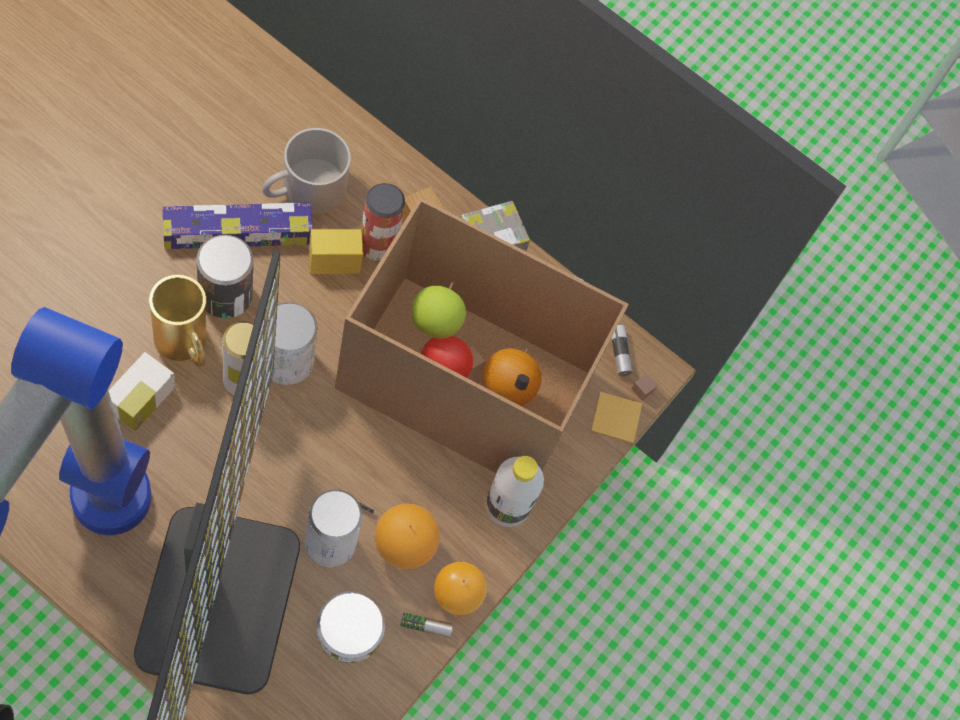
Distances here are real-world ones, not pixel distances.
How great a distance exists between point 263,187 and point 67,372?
0.705m

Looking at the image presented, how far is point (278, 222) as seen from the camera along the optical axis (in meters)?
2.226

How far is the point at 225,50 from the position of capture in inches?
93.53

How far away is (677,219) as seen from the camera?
2.389 metres

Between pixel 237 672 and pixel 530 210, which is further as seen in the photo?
pixel 530 210

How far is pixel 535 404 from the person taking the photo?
2.209 meters

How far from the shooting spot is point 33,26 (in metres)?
2.346

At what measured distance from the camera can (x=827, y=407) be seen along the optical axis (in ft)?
10.180

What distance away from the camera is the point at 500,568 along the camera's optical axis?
83.05 inches

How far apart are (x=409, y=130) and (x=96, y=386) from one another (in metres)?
1.232

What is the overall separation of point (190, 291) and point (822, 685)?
1.413 metres

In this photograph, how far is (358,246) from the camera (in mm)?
2207

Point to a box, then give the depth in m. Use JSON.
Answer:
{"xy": [141, 390], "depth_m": 2.089}

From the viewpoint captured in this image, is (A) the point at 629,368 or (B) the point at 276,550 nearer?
(B) the point at 276,550

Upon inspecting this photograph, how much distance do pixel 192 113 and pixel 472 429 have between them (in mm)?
649

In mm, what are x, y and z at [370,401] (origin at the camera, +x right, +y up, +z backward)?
(-147, -56, -2160)

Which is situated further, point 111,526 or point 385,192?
point 385,192

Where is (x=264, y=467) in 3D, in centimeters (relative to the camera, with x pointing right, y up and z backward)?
(-28.3, -14.1, -212.1)
